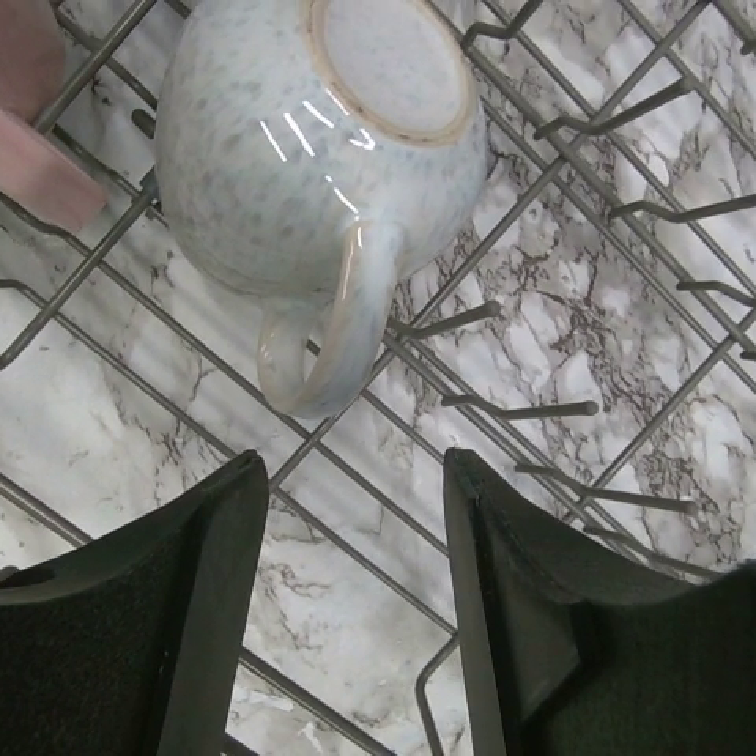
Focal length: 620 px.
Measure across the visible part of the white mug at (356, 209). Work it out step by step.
Physical size ≈ 8.7 cm
Edge pixels: (164, 209), (471, 209)
Size in pixels = 471 − 164 = 307 px
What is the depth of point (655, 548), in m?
0.317
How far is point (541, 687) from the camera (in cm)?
6.3
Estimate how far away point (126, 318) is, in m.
0.266
